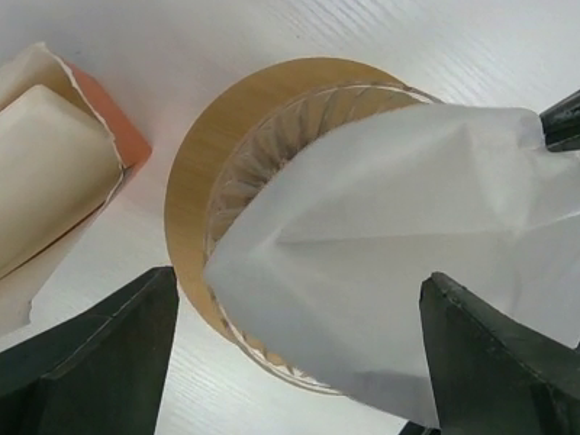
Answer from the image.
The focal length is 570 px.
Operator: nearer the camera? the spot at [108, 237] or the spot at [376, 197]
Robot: spot at [376, 197]
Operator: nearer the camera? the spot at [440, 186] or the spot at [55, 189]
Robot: spot at [440, 186]
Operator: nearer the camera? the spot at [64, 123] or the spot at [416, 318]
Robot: spot at [416, 318]
